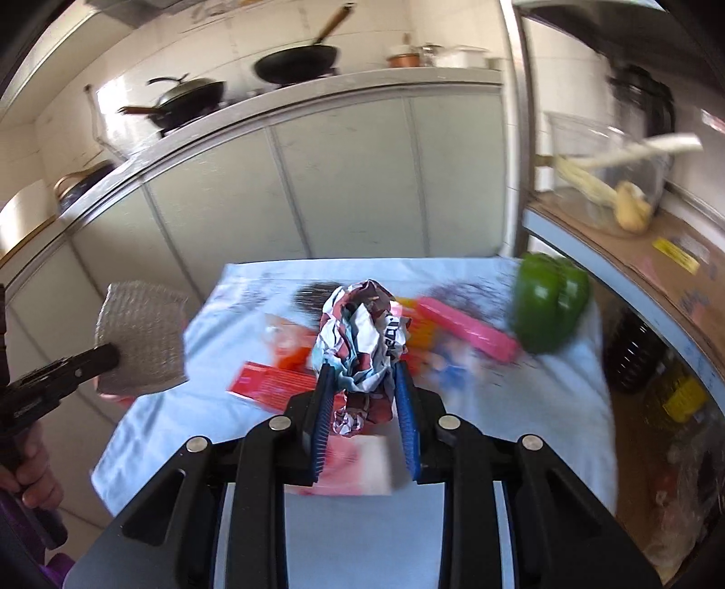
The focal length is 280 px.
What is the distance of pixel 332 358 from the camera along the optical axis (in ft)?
0.39

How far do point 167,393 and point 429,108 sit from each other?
2.926 feet

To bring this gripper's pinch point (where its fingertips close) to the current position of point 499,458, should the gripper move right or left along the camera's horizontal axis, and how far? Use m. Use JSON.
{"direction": "right", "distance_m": 0.037}

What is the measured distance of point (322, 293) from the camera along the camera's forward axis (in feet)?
0.95

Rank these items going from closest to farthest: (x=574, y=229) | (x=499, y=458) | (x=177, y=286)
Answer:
1. (x=499, y=458)
2. (x=574, y=229)
3. (x=177, y=286)

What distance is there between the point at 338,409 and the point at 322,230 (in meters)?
0.75

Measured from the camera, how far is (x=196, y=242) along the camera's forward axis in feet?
2.32

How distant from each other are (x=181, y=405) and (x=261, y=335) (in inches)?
5.23

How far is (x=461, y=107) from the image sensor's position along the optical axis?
0.67 meters

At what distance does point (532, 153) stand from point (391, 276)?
29.9 centimetres

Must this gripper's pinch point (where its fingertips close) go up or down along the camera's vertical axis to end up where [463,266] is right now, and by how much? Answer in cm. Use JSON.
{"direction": "up", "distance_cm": 7.8}

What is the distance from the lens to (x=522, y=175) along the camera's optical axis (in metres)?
0.36

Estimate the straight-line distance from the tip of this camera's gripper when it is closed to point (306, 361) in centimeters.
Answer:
12.7

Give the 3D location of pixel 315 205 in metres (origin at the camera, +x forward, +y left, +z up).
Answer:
(0.759, 0.137, 0.271)

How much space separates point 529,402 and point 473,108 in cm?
86.9

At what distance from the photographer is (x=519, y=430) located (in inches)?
6.93

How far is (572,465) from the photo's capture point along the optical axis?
137mm

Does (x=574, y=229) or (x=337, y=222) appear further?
(x=337, y=222)

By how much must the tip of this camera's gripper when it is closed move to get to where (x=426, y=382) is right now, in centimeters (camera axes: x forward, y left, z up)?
(10.4, -5.4, -3.5)

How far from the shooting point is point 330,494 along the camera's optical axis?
167 millimetres

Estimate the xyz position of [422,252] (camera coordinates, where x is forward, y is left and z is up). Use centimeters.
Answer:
(95.7, -20.5, 17.0)

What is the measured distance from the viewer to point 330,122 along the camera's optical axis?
2.056 ft

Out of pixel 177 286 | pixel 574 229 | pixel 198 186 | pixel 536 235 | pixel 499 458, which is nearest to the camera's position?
pixel 499 458

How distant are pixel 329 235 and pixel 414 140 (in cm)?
38.9

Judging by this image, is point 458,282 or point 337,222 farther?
point 337,222

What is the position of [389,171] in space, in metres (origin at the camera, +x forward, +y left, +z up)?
(0.753, -0.077, 0.379)

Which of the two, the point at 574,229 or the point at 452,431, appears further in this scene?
the point at 574,229
